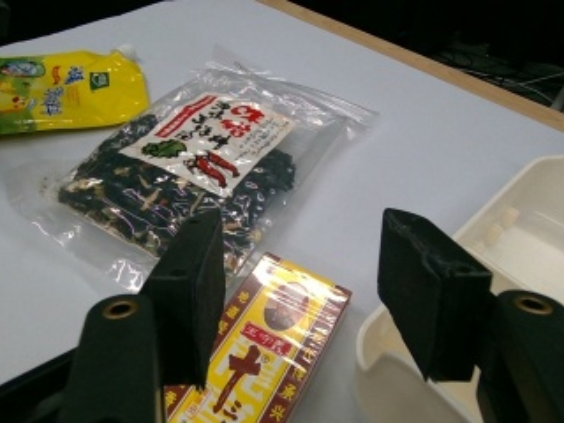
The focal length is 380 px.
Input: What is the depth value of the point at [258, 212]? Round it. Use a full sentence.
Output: The picture puts the point at [258, 212] at a depth of 0.27 m.
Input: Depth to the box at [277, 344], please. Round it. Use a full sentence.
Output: The z-distance from the camera to the box at [277, 344] is 0.20 m.
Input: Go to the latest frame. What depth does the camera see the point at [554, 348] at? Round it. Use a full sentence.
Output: By my estimate, the point at [554, 348] is 0.06 m from the camera.
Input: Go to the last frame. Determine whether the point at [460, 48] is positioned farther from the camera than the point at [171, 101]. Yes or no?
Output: yes
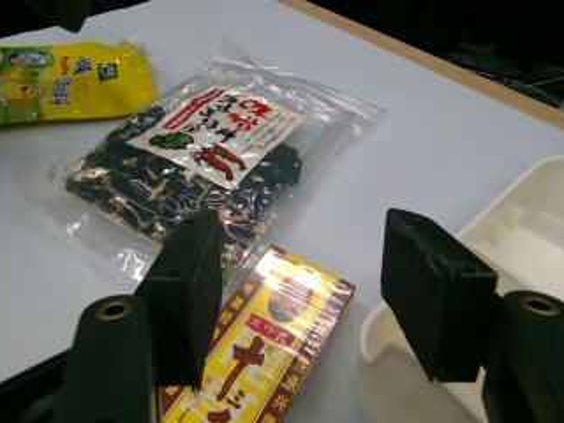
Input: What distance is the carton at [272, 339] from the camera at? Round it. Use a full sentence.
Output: Looking through the camera, the carton at [272, 339] is about 0.20 m away.
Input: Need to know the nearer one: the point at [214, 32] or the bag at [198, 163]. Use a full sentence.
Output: Of the point at [214, 32] and the bag at [198, 163], nearest the camera position is the bag at [198, 163].
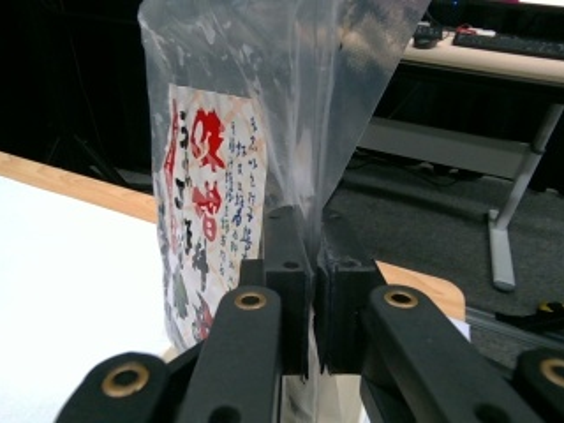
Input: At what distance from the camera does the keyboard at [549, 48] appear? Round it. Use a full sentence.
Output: The keyboard at [549, 48] is at a depth of 1.17 m.
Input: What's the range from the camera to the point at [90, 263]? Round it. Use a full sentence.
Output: The camera depth at the point at [90, 263] is 0.42 m.
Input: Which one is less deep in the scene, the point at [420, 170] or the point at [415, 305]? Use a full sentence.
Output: Between the point at [420, 170] and the point at [415, 305], the lens is nearest to the point at [415, 305].
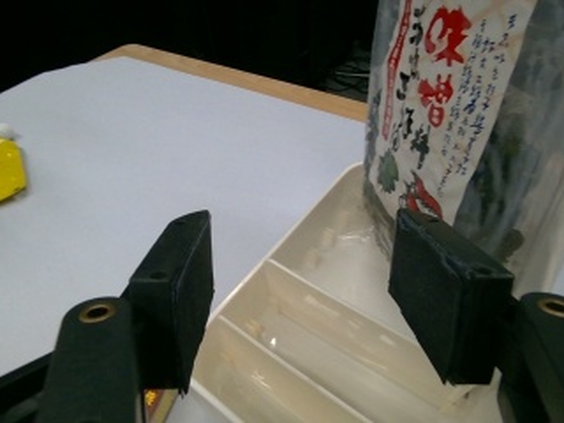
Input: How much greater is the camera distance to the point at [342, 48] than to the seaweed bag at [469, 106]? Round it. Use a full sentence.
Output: Compared with the seaweed bag at [469, 106], the point at [342, 48] is farther from the lens by 1.87 m.
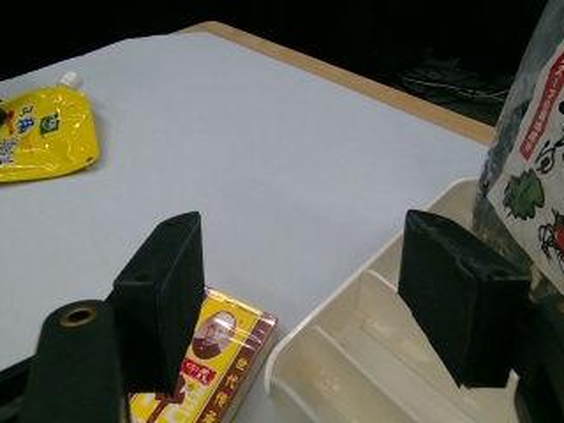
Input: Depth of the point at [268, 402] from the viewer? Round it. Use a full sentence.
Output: The camera depth at the point at [268, 402] is 0.22 m.
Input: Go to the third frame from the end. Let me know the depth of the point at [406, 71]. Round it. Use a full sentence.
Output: The point at [406, 71] appears at a camera distance of 1.02 m.
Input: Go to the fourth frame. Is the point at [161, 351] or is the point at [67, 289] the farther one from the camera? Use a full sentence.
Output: Between the point at [161, 351] and the point at [67, 289], the one lying at greater depth is the point at [67, 289].
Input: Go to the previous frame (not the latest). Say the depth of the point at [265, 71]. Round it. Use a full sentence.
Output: The distance from the camera to the point at [265, 71] comes out to 1.75 m.
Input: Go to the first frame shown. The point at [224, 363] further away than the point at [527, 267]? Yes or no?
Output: no
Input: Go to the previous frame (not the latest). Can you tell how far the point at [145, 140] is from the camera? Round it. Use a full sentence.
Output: Looking through the camera, the point at [145, 140] is about 0.45 m away.
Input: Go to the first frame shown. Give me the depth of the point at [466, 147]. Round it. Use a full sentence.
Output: From where the picture was taken, the point at [466, 147] is about 0.36 m away.
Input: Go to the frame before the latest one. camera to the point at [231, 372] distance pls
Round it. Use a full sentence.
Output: The point at [231, 372] has a depth from the camera of 0.24 m.
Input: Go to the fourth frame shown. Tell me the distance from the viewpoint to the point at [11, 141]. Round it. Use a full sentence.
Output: The estimated depth of the point at [11, 141] from the camera is 0.44 m.
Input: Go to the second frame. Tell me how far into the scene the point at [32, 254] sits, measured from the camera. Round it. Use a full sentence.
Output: The distance from the camera to the point at [32, 254] comes out to 0.26 m.
